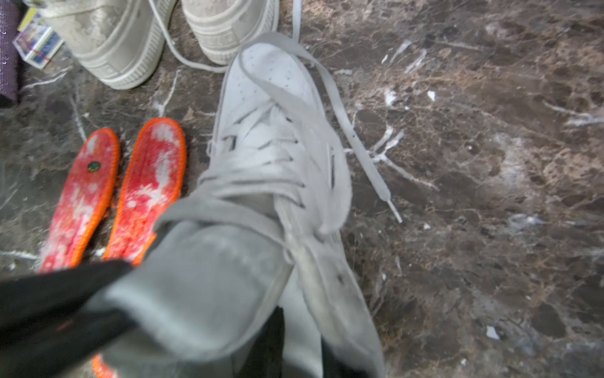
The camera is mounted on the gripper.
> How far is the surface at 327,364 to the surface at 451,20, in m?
I'd say 0.243 meters.
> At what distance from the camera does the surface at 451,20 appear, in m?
Looks like 0.174 meters.
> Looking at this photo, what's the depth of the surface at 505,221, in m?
0.140 meters from the camera.
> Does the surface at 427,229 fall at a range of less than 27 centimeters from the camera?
yes
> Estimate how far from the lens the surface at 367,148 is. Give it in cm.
I'd estimate 17.2 centimeters.
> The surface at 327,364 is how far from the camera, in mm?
61 millimeters or so.
